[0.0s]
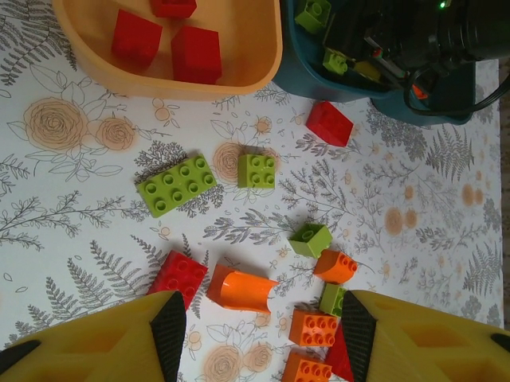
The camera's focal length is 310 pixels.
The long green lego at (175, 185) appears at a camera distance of 0.265 metres.
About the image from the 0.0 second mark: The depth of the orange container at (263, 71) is 0.258 metres.
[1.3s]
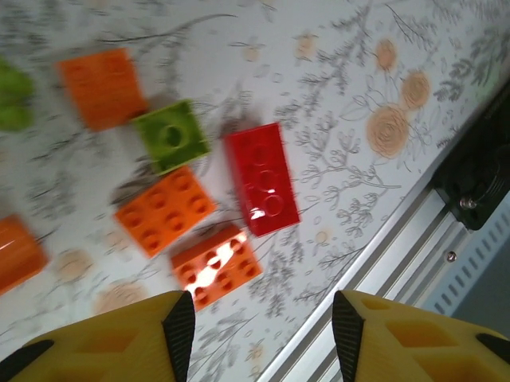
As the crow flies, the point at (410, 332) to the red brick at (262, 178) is 0.126 metres.
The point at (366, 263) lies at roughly 0.247 metres from the camera.
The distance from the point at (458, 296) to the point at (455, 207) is 0.093 metres.
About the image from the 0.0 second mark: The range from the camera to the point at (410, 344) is 0.060 metres.
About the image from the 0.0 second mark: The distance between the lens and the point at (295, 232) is 0.342 metres.
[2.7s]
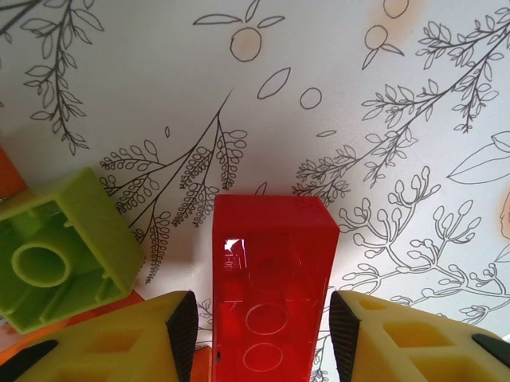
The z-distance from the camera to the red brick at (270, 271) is 0.078 metres.
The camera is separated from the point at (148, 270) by 0.104 metres.
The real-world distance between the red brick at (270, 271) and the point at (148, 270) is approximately 0.048 metres.
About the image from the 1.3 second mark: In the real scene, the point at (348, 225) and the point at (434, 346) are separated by 0.175 metres, point to point.
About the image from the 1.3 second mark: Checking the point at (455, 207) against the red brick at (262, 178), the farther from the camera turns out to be the point at (455, 207).
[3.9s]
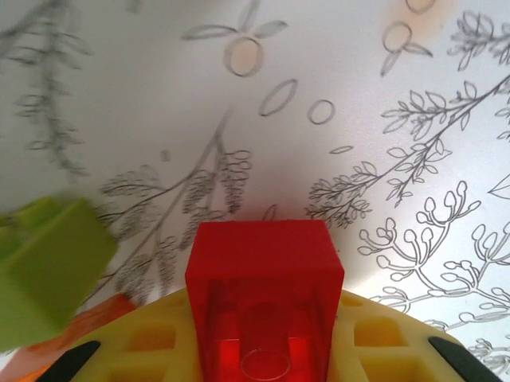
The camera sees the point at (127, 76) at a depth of 0.072 metres.
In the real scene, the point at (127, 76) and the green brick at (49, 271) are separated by 0.048 metres, point to point.
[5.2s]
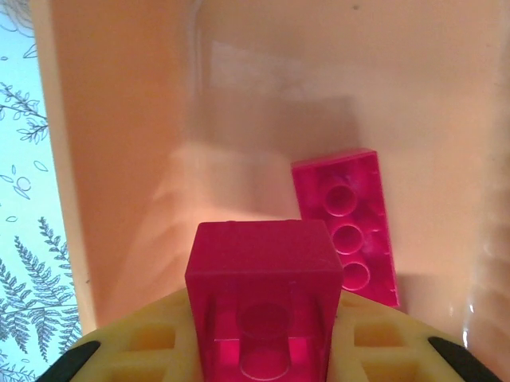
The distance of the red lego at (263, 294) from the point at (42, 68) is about 0.079 metres.
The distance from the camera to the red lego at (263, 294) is 0.064 metres.
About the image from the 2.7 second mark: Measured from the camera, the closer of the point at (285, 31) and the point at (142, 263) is the point at (285, 31).
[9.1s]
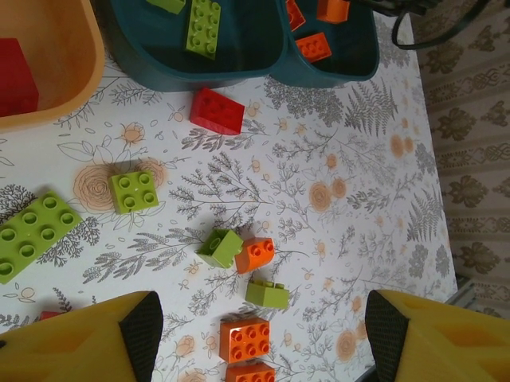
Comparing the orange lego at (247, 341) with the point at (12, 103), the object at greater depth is the orange lego at (247, 341).
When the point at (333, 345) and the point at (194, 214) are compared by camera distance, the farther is the point at (333, 345).
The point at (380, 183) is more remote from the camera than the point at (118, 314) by 0.416 metres.
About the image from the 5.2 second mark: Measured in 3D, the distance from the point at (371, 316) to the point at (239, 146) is 0.090 metres.
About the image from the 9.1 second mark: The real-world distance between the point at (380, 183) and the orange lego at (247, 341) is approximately 0.320 metres.
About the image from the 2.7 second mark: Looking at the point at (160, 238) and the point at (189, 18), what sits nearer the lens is the point at (189, 18).
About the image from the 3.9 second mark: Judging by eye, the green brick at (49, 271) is 0.068 metres from the camera.
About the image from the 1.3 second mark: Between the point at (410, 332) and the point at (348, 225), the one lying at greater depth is the point at (348, 225).
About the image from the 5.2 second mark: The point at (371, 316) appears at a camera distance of 0.071 metres.
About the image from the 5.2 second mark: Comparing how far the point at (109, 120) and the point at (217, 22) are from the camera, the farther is the point at (217, 22).
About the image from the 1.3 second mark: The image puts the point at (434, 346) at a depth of 0.065 metres.
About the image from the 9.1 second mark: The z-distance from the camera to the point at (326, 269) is 0.402 metres.
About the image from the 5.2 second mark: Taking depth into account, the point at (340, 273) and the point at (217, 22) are 0.111 metres apart.
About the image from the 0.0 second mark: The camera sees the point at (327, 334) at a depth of 0.334 metres.
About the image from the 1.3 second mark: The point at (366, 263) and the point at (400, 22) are 0.186 metres apart.
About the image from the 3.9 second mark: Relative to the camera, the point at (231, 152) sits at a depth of 0.081 metres.
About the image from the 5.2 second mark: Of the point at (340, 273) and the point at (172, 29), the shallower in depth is the point at (340, 273).
